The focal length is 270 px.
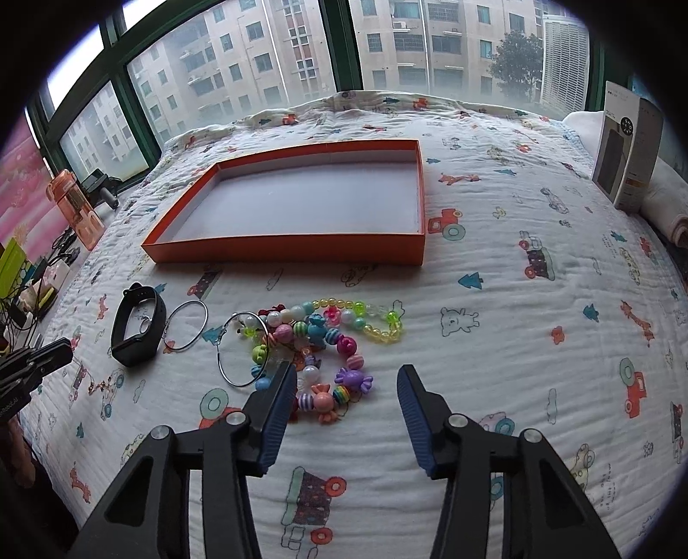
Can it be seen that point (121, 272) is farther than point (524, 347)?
Yes

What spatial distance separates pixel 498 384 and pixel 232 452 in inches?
5.41

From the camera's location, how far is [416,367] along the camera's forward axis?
0.145 metres

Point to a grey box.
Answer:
(630, 146)

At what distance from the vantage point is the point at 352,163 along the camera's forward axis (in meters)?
0.309

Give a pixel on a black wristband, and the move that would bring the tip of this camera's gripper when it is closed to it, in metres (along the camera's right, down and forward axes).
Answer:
(138,325), offset (-0.206, -0.009, 0.072)

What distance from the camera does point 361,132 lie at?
1.234 feet

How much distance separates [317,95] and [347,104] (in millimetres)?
100

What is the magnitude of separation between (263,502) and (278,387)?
0.080m

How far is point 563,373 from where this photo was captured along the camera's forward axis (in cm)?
11.9

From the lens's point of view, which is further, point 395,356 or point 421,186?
point 421,186

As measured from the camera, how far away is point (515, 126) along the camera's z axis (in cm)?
35.5

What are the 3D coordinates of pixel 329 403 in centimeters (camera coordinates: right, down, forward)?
(-0.8, 5.6, 13.2)

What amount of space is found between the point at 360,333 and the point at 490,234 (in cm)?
14.5

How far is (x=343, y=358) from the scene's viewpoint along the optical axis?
156mm

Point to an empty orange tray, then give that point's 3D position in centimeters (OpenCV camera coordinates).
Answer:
(284, 252), at (-4.8, -3.6, 20.4)

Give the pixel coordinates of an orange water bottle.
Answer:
(80, 209)

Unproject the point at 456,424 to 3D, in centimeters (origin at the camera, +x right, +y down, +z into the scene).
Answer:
(3.6, 4.1, 7.3)

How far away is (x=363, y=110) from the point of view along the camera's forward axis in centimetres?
42.1

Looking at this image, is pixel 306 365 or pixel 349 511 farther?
pixel 306 365

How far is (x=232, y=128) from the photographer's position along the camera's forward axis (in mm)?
488
